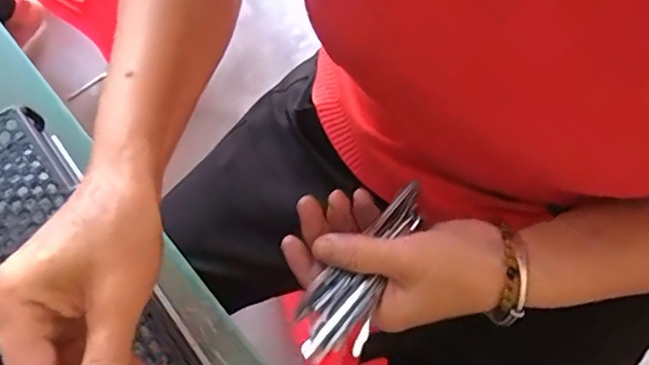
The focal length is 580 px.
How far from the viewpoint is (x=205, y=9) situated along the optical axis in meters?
0.357

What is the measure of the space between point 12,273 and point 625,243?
0.320 m

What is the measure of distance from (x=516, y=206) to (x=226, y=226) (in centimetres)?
23.1

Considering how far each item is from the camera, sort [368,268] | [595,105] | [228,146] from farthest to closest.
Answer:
[228,146] > [368,268] > [595,105]

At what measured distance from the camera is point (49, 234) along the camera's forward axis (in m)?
0.247

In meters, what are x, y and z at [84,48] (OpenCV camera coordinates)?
(-0.520, -0.290, 1.223)

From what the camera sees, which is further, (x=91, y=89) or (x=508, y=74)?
(x=91, y=89)

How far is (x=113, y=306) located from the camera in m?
0.245

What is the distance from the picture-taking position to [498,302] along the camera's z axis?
33.4 cm

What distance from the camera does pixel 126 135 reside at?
281 mm

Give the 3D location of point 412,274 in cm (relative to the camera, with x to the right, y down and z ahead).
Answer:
(4.9, 5.2, 33.0)

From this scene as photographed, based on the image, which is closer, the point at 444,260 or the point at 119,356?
the point at 119,356

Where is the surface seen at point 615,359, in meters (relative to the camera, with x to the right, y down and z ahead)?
(0.245, 0.149, 0.501)

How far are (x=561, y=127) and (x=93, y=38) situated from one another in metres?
1.056

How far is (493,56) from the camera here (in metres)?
0.339

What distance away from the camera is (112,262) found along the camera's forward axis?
25.0 cm

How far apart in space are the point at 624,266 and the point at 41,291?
1.004ft

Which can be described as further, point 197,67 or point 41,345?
point 197,67

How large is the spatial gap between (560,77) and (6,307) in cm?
29.2

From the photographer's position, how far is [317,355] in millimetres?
325

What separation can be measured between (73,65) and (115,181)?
1067 mm

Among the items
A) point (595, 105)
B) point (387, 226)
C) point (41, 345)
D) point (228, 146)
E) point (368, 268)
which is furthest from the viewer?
point (228, 146)

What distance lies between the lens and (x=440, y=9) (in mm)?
337
